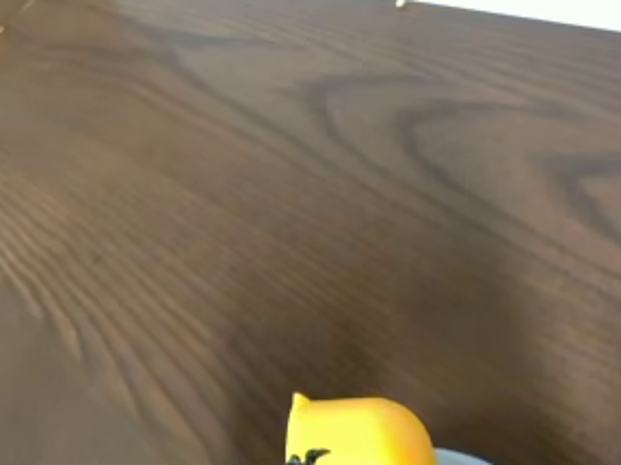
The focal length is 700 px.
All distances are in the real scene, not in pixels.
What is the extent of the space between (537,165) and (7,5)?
702mm

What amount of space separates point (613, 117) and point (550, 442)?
0.621 ft

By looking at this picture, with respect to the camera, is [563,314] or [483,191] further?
[483,191]

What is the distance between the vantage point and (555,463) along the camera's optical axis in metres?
0.31

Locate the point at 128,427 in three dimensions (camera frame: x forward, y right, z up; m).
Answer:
(0.412, -0.111, -0.118)

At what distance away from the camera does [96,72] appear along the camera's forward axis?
68.4 cm

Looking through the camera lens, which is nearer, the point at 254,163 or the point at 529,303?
the point at 529,303

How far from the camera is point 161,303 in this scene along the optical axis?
1.515ft

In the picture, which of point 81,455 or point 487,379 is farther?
point 81,455

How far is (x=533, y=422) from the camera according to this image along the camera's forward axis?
12.63 inches

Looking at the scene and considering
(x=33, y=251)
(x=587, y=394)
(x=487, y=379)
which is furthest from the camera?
(x=33, y=251)

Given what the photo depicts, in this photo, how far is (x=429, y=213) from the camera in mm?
416

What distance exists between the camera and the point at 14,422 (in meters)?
0.45

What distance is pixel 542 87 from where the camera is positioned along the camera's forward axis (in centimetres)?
43.9

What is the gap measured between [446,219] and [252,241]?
0.420 feet

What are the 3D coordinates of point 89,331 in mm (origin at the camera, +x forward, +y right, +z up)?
(474, -154, -69)

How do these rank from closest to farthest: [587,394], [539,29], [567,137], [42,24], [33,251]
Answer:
[587,394] → [567,137] → [539,29] → [33,251] → [42,24]

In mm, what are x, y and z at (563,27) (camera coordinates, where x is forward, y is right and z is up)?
(460, 156, 126)

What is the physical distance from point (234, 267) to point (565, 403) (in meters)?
0.22

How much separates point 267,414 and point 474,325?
4.72 inches

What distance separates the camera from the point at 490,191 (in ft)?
1.34

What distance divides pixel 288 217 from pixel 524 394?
0.19 meters

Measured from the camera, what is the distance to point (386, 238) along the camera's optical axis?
16.44 inches
